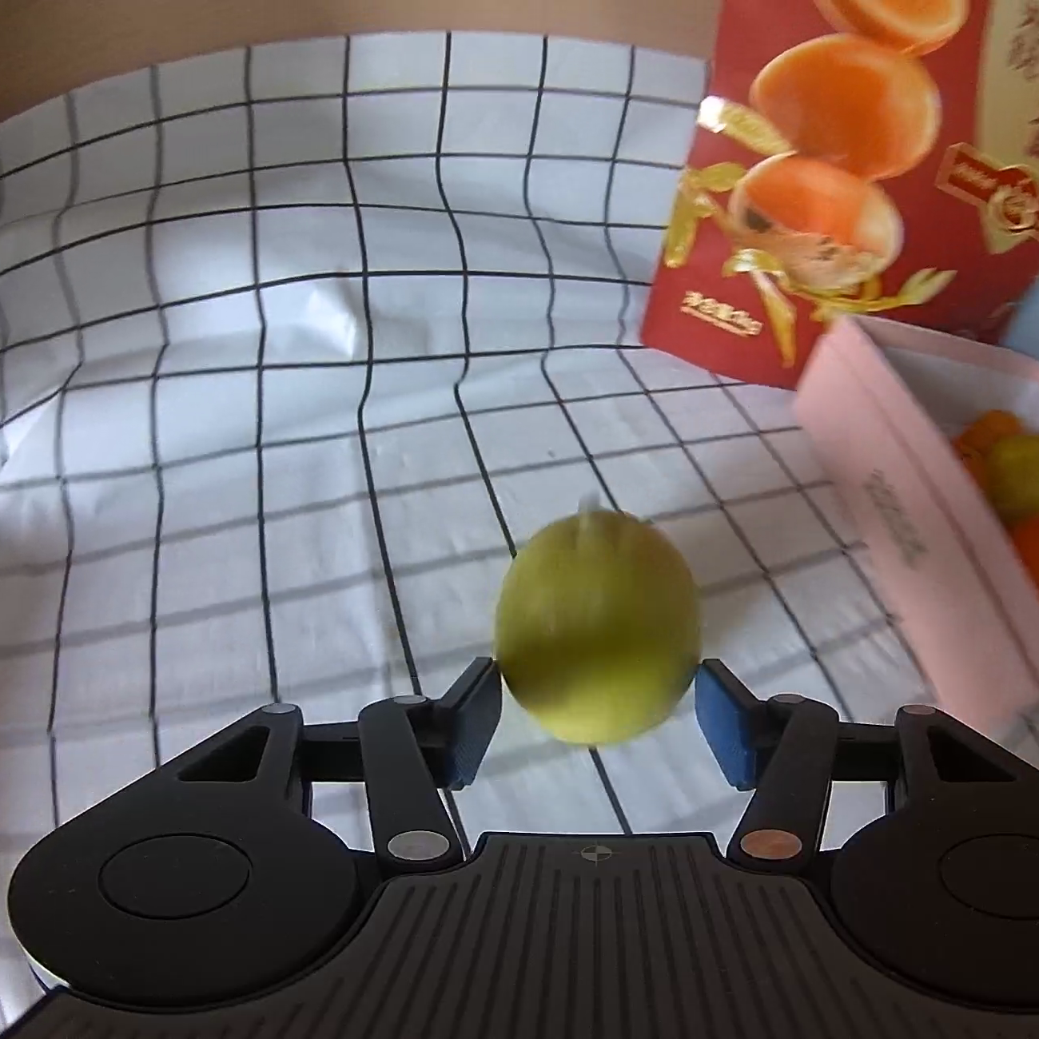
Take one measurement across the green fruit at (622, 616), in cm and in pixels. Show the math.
Real size ≈ 5.0 cm
Opposite edges: (502, 676), (693, 581)
Apparent size = sqrt((693 - 502)^2 + (676 - 581)^2) = 213 px
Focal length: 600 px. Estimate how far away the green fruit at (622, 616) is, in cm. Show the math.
Distance from the camera = focal length * real size / apparent size = 600 * 5.0 / 213 = 14.1 cm
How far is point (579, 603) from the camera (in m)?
0.13
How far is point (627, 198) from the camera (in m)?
0.30
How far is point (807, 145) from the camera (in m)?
0.22
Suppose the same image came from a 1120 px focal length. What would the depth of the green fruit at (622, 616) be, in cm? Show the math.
Distance from the camera = focal length * real size / apparent size = 1120 * 5.0 / 213 = 26.3 cm
